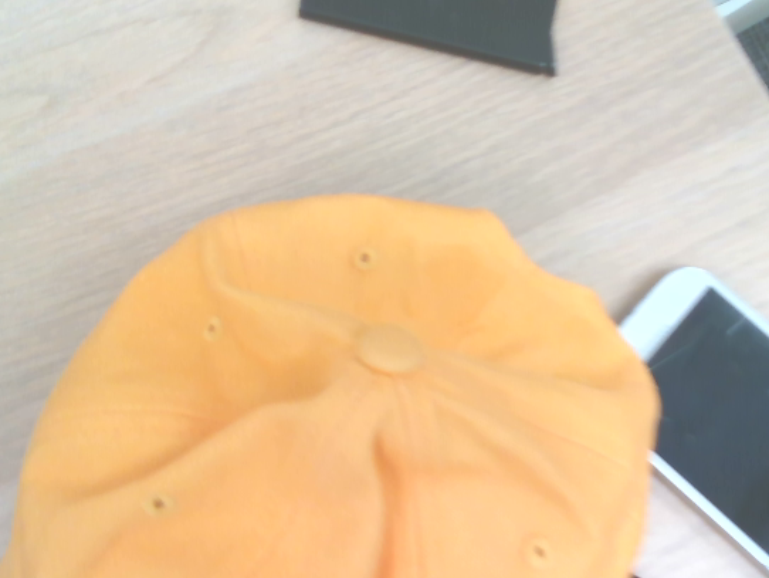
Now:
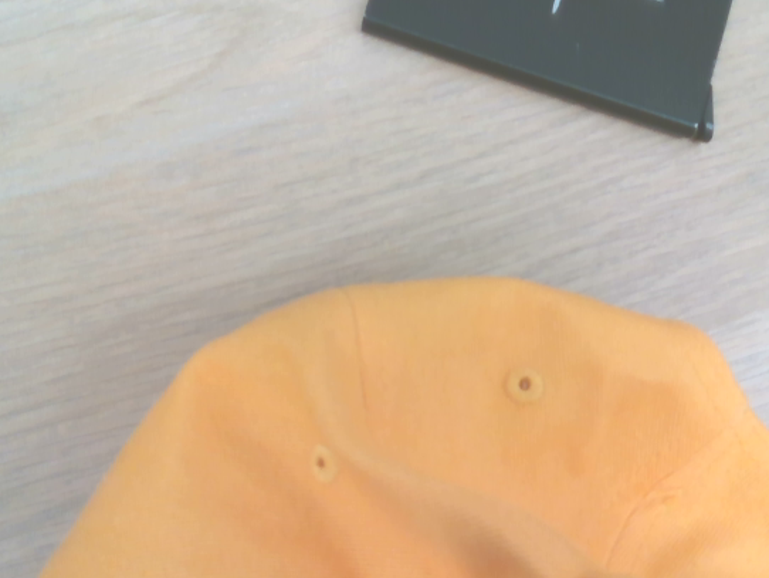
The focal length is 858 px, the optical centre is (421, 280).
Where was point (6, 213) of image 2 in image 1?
[62, 163]
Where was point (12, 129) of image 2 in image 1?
[61, 106]
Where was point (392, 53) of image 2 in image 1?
[324, 31]
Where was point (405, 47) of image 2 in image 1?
[333, 27]
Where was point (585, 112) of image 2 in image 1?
[467, 62]
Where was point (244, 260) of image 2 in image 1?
[229, 184]
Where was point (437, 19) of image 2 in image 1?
[354, 4]
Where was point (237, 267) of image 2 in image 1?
[225, 189]
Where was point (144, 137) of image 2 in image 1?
[153, 104]
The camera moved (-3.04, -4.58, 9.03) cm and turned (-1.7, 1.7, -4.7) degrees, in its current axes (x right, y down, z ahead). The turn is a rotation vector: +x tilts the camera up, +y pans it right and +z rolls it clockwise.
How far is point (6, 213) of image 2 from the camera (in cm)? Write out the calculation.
Match in image 1: (62, 163)
Lens distortion: small
Without the rotation = (62, 163) rotated by (1.7, -1.7, 4.7) degrees = (42, 105)
Shift in y = 105 - 213 = -108 px
Pixels from centre = 105 - 280 = -175 px
Depth = (focal length * move down - pixels from centre * move ahead) / shift = (858 * (-4.58) - (-175) * 9.03) / (-108) = (-3929.64 - (-1580.25)) / (-108) = -2349.39 / (-108) = 21.8 cm
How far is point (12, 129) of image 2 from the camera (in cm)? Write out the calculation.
Match in image 1: (61, 106)
Lens distortion: small
Without the rotation = (61, 106) rotated by (1.7, -1.7, 4.7) degrees = (45, 46)
Shift in y = 46 - 129 = -83 px
Pixels from centre = 46 - 280 = -234 px
Depth = (focal length * move down - pixels from centre * move ahead) / shift = (858 * (-4.58) - (-234) * 9.03) / (-83) = (-3929.64 - (-2113.02)) / (-83) = -1816.62 / (-83) = 21.9 cm
